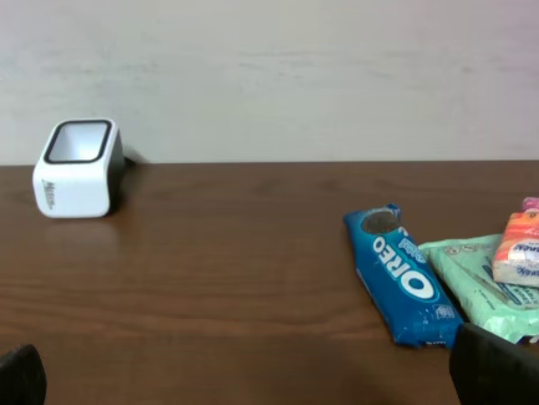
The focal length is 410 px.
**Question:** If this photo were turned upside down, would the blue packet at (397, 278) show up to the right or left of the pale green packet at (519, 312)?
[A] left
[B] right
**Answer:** B

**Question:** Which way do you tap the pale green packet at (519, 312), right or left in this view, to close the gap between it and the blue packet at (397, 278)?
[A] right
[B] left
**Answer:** B

